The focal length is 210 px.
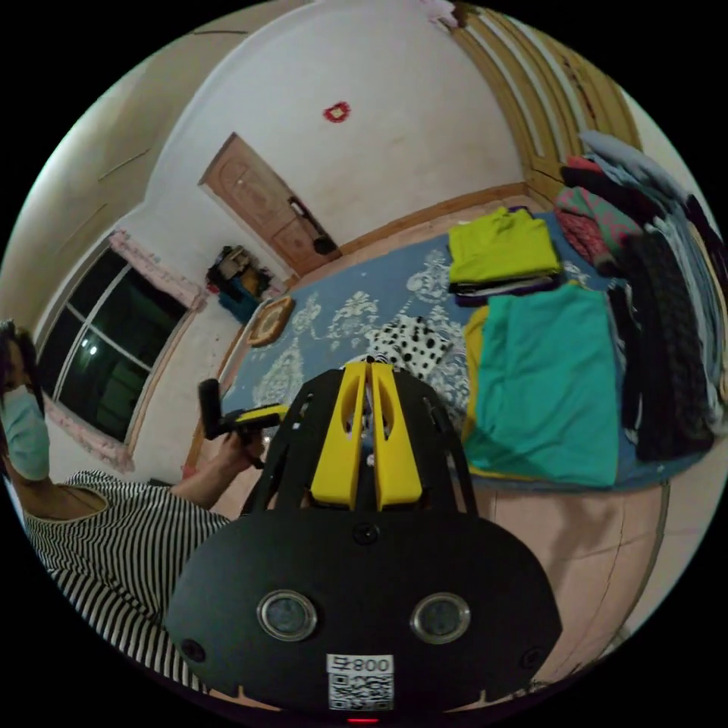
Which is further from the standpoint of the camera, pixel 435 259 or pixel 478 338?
pixel 435 259

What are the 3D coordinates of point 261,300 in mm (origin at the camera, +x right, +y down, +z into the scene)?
(-1734, -1171, 3150)

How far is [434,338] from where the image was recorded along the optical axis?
64.8 centimetres

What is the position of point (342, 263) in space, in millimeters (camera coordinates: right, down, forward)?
(-327, -1479, 2684)

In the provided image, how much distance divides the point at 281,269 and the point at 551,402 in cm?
382.6

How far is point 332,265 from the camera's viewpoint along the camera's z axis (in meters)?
2.842

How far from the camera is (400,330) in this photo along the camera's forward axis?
0.718 meters

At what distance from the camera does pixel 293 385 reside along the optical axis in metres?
0.951

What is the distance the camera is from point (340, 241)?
102.65 inches

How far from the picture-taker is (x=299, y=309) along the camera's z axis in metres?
1.318

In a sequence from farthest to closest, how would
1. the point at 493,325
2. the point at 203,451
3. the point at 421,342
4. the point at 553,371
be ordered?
the point at 203,451 → the point at 421,342 → the point at 493,325 → the point at 553,371

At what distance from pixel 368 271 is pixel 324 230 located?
2.063 m

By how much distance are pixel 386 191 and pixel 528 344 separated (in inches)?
98.30

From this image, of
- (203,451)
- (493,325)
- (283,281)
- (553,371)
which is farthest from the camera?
(283,281)

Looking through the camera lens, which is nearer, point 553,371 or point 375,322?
point 553,371

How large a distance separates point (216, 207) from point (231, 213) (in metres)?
0.275

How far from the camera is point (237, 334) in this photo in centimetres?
339.7

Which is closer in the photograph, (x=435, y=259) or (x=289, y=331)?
(x=435, y=259)

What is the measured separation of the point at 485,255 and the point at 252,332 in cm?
152.7

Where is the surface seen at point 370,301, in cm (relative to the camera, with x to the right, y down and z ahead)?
(1.9, -32.0, 93.6)

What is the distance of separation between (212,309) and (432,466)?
4.163 meters

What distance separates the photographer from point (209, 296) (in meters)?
2.990

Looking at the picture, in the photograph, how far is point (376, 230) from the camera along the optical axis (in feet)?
7.644
